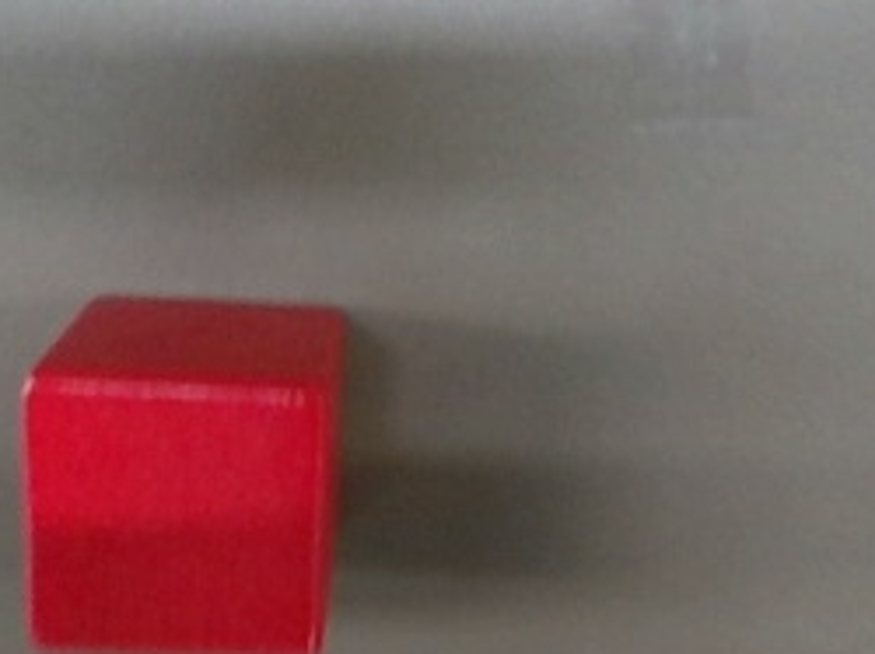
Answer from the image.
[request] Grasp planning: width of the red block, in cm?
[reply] Approx. 4.9 cm.
